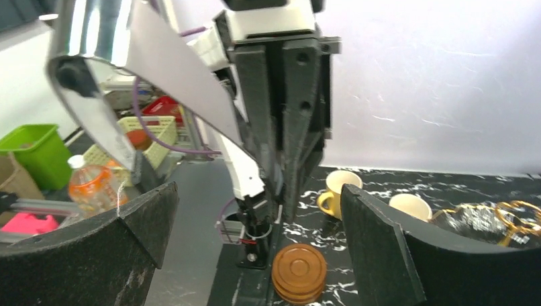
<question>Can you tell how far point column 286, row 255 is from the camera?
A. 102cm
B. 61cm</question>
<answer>B</answer>
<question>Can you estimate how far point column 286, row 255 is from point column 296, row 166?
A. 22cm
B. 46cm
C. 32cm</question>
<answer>B</answer>
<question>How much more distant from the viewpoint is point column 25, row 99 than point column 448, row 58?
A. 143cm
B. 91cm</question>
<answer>A</answer>
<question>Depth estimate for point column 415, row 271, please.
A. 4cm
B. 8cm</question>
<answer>B</answer>
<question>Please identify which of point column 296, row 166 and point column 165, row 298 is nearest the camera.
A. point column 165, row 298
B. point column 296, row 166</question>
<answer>B</answer>
